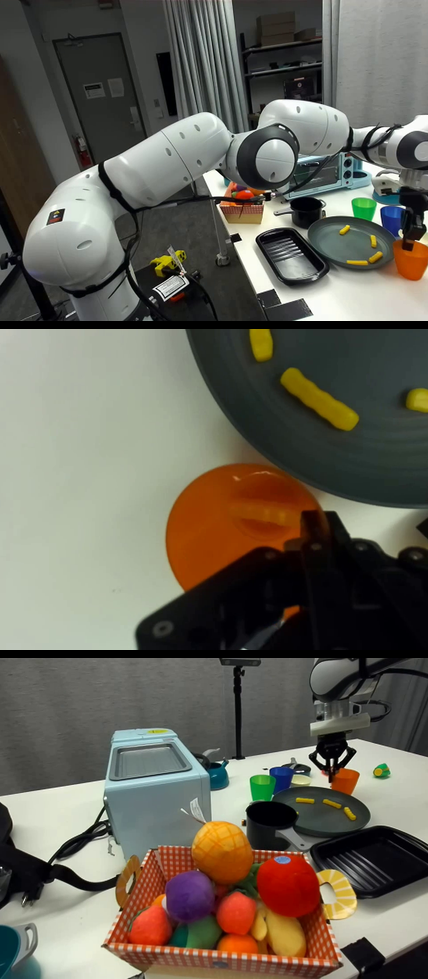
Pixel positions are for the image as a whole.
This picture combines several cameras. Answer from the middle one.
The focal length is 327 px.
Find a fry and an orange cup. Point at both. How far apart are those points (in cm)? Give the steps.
Fry: pixel (261, 346), depth ≈ 19.4 cm
Orange cup: pixel (216, 533), depth ≈ 17.0 cm
Offset across the image ≈ 11.0 cm
Depth offset = 19.4 − 17.0 = 2.4 cm
Total distance = √(offset across the image² + depth offset²) = √(11.0² + 2.4²) = 11.3 cm
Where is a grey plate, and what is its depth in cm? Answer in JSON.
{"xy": [385, 369], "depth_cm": 19.3}
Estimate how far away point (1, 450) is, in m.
0.262
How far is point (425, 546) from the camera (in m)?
0.219
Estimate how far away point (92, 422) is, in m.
0.241
